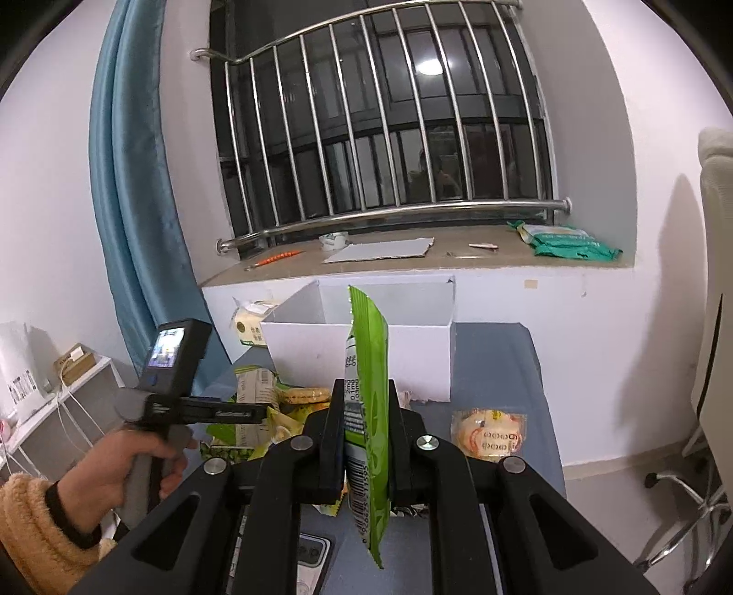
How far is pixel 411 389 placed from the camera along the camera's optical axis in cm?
37.0

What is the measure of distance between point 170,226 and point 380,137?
0.76 meters

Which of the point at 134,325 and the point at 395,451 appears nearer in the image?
the point at 395,451

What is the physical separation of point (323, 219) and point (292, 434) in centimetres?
88.1

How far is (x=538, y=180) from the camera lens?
28.29 inches

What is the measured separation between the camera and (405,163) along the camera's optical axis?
883 mm

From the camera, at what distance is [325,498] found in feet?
0.20

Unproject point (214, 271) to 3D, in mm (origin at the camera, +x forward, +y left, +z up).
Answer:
(896, 522, 158)

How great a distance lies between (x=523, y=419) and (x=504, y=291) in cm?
29.0

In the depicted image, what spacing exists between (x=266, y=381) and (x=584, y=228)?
2.984 feet

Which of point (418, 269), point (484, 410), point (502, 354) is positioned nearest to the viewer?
point (484, 410)

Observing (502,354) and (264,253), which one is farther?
(264,253)

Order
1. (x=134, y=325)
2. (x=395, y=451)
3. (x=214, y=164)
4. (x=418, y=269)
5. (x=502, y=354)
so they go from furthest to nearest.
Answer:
1. (x=214, y=164)
2. (x=134, y=325)
3. (x=418, y=269)
4. (x=502, y=354)
5. (x=395, y=451)

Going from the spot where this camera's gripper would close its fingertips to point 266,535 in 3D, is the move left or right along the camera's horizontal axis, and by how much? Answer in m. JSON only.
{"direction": "left", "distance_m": 0.020}

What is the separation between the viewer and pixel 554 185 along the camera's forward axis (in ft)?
2.52

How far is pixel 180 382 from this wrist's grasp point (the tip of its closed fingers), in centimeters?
18.2

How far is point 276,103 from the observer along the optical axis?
2.839 ft

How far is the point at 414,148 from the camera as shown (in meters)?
0.85

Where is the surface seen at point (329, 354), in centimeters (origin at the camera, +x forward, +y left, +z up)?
(38.9, 4.4, -5.4)

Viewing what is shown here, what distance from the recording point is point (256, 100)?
84.7 centimetres

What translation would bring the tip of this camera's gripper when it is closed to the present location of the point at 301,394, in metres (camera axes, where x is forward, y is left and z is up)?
(0.225, 0.080, -0.066)

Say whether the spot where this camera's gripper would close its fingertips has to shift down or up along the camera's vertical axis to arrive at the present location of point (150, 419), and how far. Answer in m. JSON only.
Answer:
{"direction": "down", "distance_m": 0.045}

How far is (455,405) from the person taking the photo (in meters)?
0.35

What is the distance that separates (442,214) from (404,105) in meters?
0.44

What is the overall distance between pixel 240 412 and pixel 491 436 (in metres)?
0.27

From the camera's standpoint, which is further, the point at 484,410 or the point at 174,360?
the point at 484,410

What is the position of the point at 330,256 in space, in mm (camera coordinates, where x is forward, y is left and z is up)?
(781, 87, 168)
